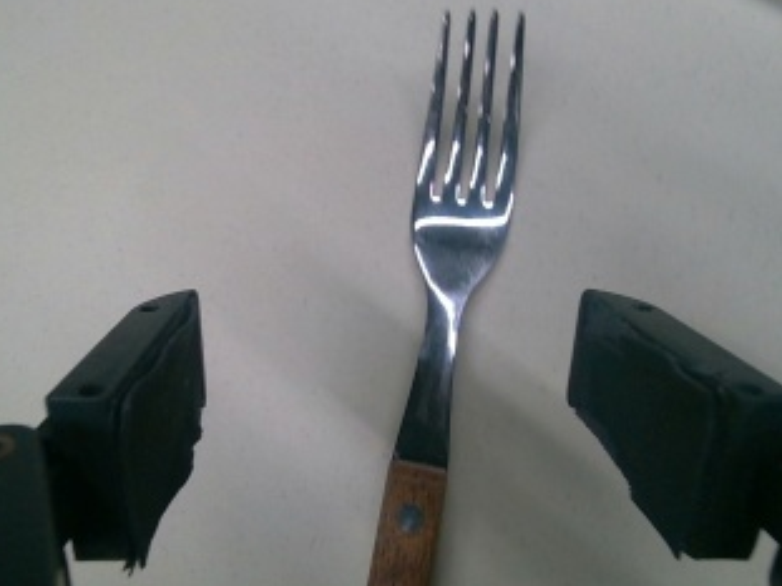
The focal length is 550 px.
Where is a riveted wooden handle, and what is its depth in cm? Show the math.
Location: (416, 489)
Edges: (378, 525), (435, 535)
Apparent size = √((435 − 378)² + (535 − 525)²) = 58 px
True size ≈ 1.4 cm
Distance = focal length × true size / apparent size = 550 × 1.4 / 58 = 13.3 cm
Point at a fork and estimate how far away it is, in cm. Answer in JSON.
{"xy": [458, 222], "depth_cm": 14.0}
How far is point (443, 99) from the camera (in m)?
0.146
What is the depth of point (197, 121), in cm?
16.3
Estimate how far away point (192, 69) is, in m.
0.166
